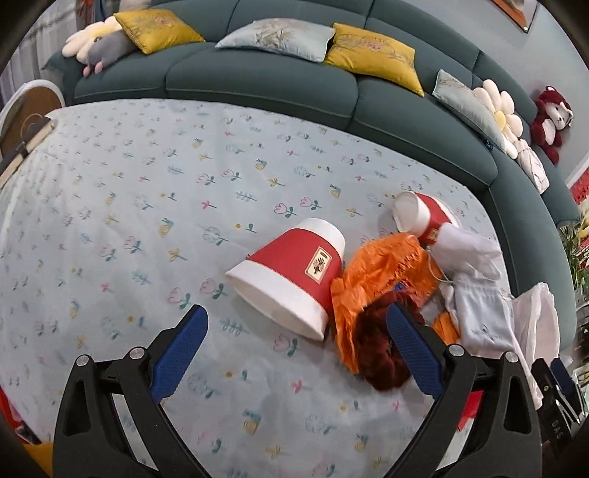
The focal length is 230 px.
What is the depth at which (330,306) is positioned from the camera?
168 mm

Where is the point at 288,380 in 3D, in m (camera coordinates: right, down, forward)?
(-0.005, 0.112, 0.156)

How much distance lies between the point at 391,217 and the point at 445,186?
0.18 m

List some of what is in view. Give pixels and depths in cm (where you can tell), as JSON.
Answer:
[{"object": "orange bag", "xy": [383, 272], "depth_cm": 19.7}, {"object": "round stool", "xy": [30, 106]}, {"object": "dark red scrunchie", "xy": [379, 342], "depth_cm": 15.5}, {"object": "flowered tablecloth", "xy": [147, 220], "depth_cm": 19.9}]

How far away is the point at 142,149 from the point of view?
0.816ft

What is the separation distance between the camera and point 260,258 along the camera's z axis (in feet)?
0.56

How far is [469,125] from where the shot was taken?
0.69 meters

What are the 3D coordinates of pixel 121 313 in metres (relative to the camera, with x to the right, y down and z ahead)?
(-0.153, 0.065, 0.149)

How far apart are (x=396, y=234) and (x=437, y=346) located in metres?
0.16

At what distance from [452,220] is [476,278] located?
82mm

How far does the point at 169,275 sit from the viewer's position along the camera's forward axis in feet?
0.59

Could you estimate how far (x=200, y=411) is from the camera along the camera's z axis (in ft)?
0.41

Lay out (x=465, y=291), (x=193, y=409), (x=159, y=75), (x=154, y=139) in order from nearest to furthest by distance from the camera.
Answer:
(x=193, y=409) < (x=465, y=291) < (x=154, y=139) < (x=159, y=75)

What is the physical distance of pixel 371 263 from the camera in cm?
19.7

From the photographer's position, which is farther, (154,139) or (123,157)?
(154,139)

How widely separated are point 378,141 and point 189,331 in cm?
79.6

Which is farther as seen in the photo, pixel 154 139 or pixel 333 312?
pixel 154 139

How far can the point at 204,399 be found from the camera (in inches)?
5.24
